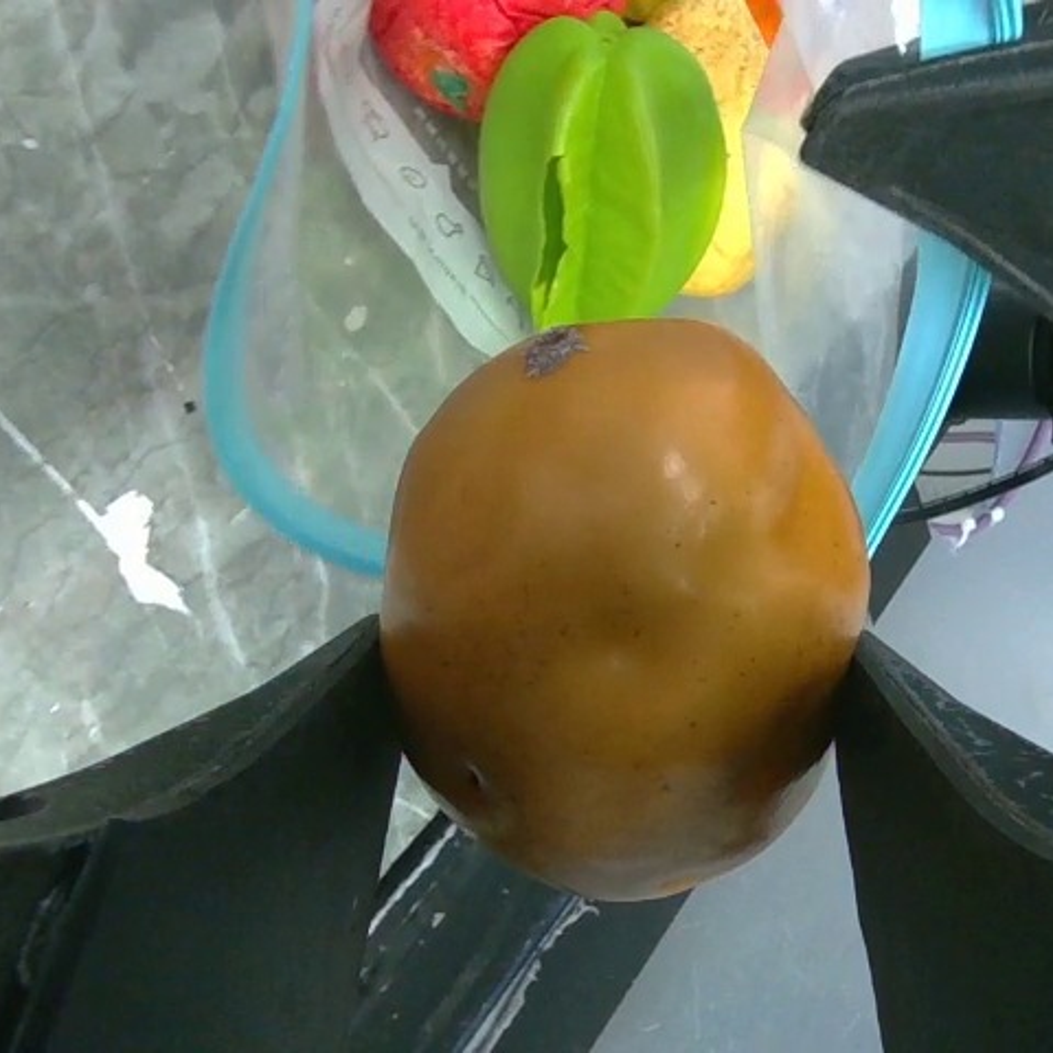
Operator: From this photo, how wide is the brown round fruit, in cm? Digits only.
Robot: 6.2
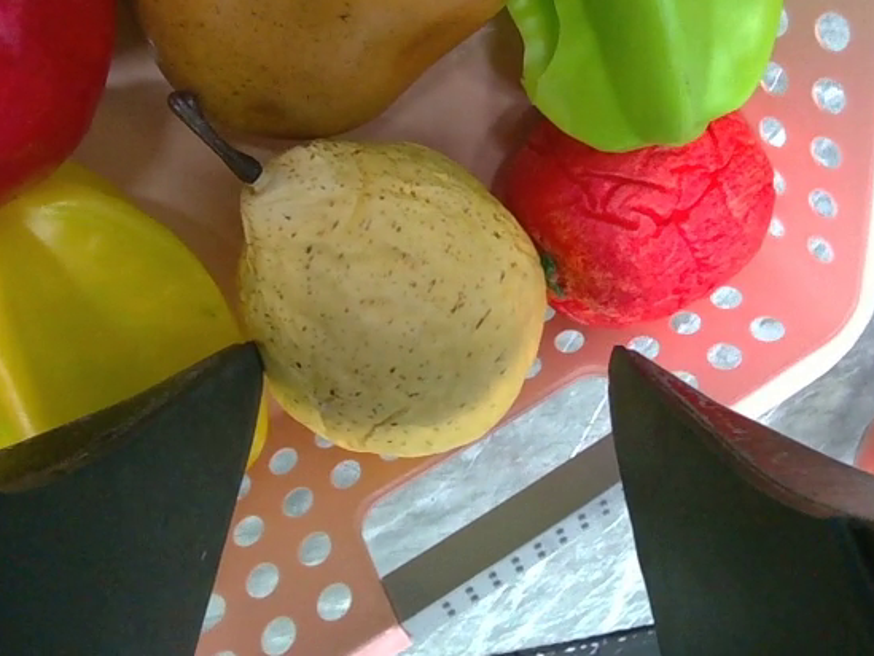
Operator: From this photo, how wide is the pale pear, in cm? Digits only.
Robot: 6.3
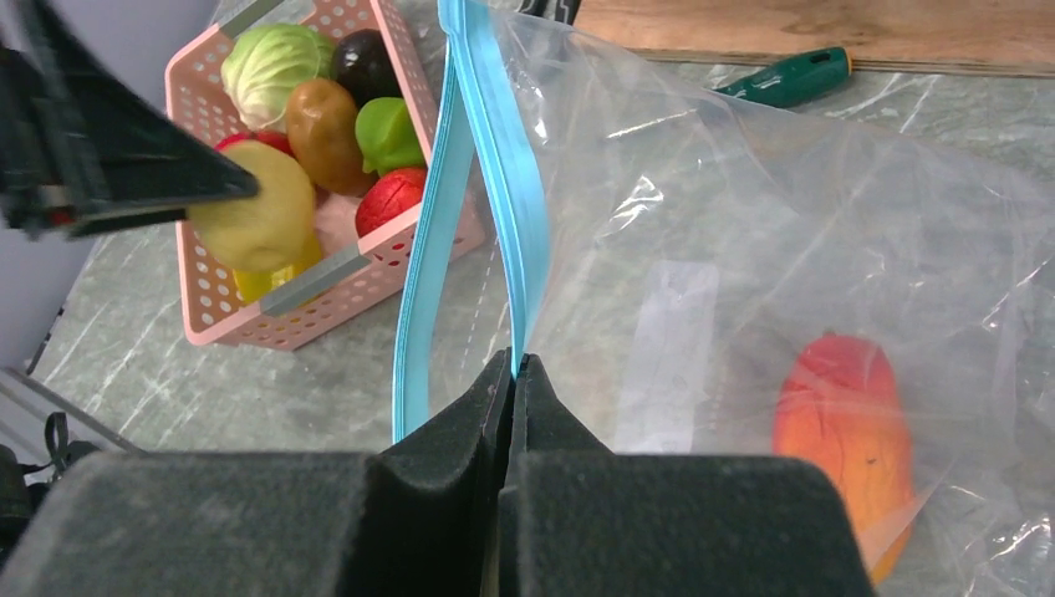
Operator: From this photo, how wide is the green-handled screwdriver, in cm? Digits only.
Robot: 2.9
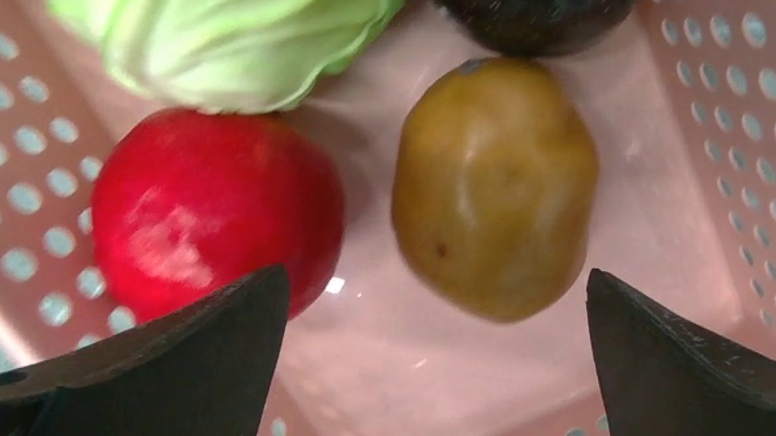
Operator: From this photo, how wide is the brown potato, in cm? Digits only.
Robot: 6.1
